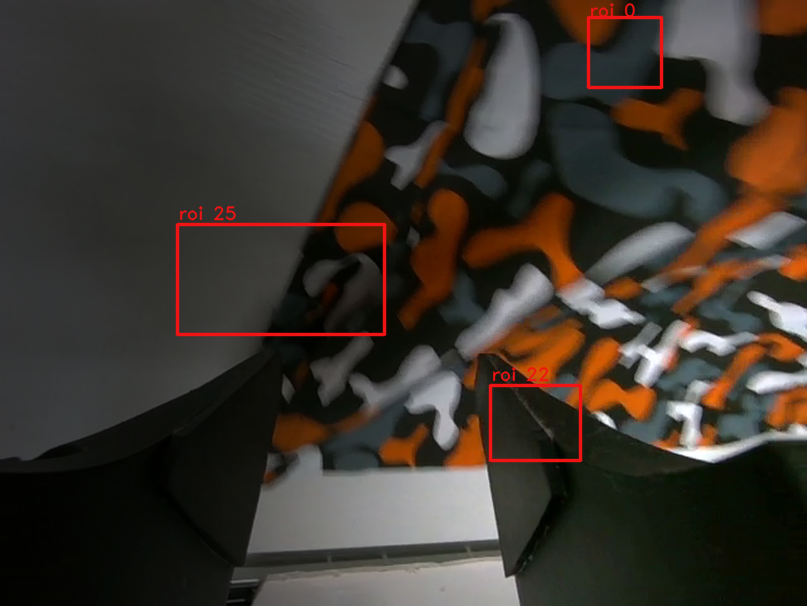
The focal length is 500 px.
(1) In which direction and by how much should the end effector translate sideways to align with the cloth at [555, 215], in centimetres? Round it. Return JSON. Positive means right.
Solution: {"right_cm": 8}
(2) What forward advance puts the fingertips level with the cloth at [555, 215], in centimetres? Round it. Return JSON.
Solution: {"value_cm": 10}
